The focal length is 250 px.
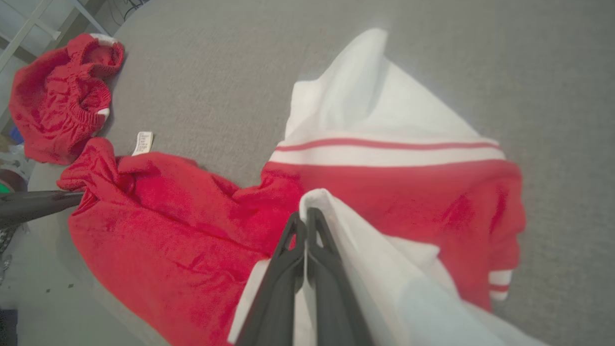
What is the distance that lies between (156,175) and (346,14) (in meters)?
0.223

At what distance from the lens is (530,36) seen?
163 mm

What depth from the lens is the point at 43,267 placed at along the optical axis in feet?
0.939

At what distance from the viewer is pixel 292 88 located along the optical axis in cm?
20.7

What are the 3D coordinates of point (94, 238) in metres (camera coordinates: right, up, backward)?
(-0.173, -0.053, -0.191)

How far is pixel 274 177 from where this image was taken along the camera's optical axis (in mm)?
160

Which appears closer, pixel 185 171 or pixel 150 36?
pixel 185 171

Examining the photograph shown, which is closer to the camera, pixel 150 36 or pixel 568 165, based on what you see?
pixel 568 165

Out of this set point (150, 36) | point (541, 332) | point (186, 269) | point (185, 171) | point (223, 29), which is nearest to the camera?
point (541, 332)

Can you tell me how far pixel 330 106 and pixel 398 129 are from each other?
44mm

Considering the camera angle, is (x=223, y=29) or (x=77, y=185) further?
(x=223, y=29)

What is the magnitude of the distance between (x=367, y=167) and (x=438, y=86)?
81 millimetres

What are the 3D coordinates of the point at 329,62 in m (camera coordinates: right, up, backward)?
(0.018, 0.092, -0.205)

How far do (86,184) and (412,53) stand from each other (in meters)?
0.302

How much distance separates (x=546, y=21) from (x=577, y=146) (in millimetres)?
99

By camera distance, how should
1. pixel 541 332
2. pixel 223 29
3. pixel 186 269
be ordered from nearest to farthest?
pixel 541 332
pixel 186 269
pixel 223 29

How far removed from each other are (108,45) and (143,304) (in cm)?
36.5

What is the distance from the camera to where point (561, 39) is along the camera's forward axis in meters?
0.157

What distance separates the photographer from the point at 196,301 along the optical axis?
0.481ft

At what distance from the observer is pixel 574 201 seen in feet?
0.405

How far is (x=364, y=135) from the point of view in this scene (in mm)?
149

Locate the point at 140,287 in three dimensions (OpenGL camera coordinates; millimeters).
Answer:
(-115, -79, -164)

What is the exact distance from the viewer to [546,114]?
0.463 ft
